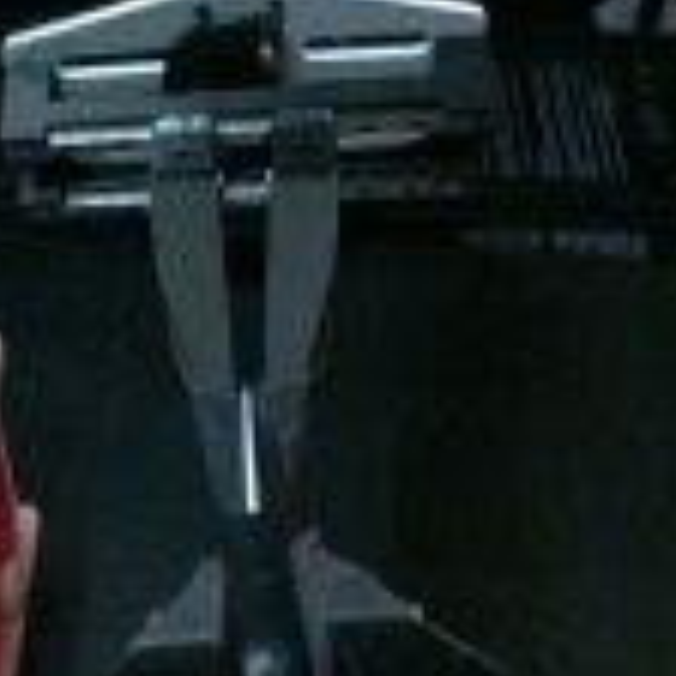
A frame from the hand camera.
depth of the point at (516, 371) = 60.8 cm
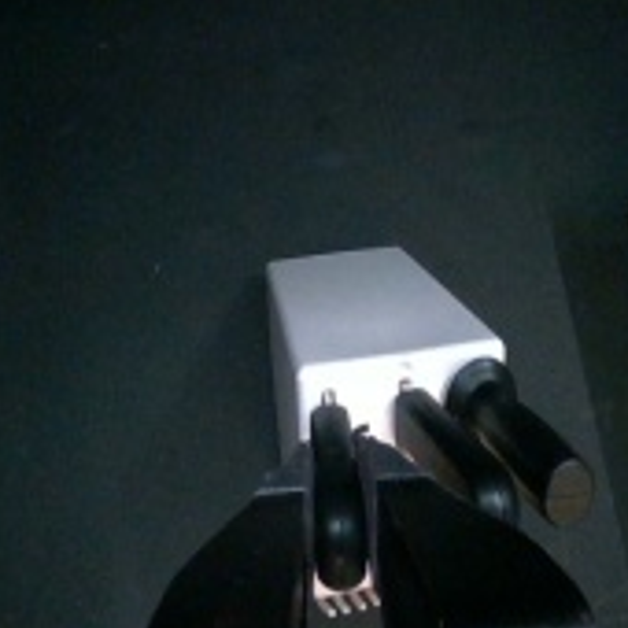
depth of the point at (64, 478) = 30.8 cm
